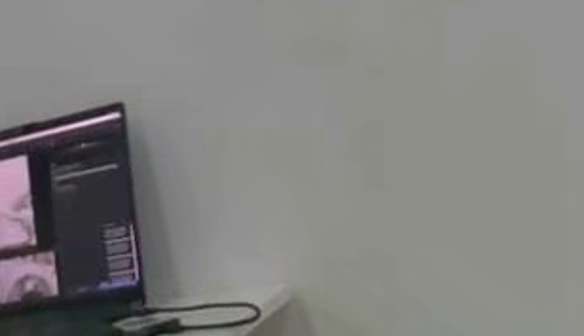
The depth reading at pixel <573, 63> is 25.9 inches.
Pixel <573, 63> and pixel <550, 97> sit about 1.6 inches from each other.
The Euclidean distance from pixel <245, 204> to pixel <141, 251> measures 6.5 inches.
